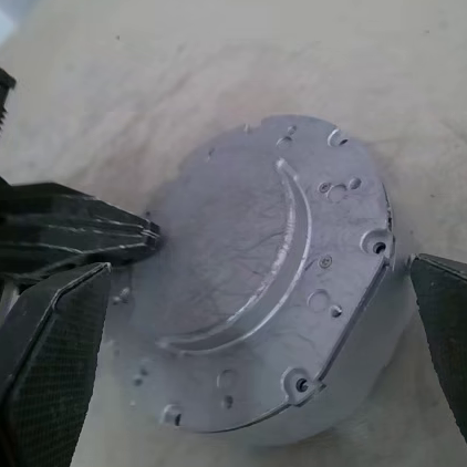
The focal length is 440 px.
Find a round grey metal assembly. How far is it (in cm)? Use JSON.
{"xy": [253, 332], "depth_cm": 10.1}
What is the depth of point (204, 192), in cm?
13.0
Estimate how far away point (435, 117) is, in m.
0.14
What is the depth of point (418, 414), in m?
0.10
